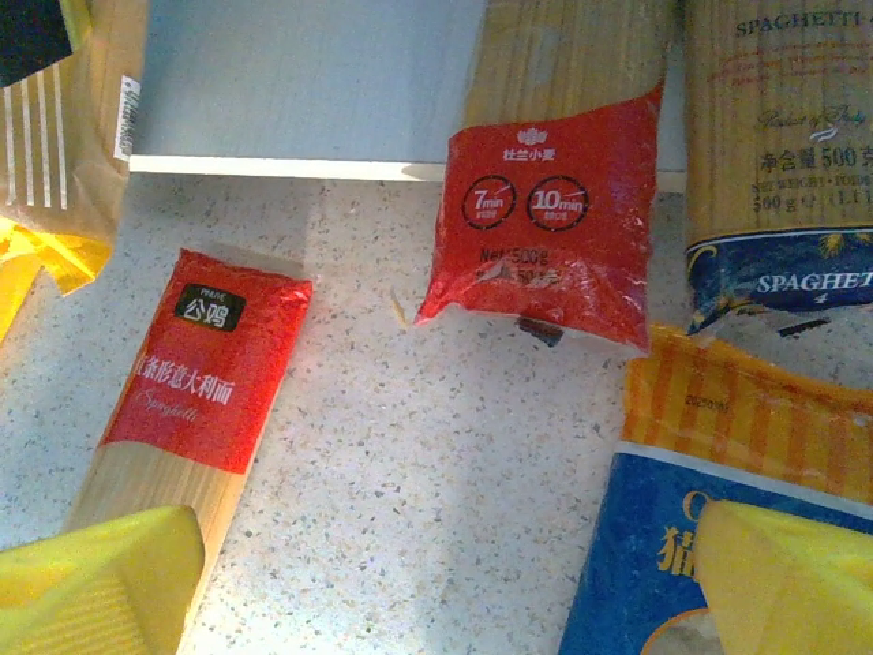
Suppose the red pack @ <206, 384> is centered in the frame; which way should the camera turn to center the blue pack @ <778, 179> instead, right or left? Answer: Right.
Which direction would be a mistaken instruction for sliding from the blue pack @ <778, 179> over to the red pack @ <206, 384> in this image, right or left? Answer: Right.
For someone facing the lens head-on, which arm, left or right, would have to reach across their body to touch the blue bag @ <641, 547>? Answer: Right.
